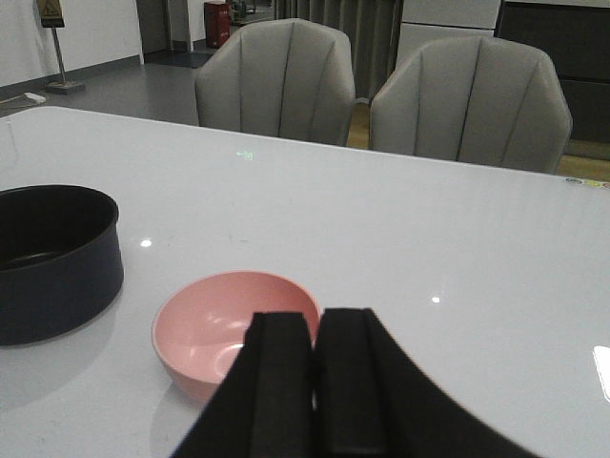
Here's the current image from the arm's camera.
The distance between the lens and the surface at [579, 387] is 15.9 inches.
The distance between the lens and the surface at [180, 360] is 15.0 inches.
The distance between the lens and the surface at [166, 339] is 14.7 inches.
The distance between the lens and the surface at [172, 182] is 29.3 inches.
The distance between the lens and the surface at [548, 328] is 18.4 inches.
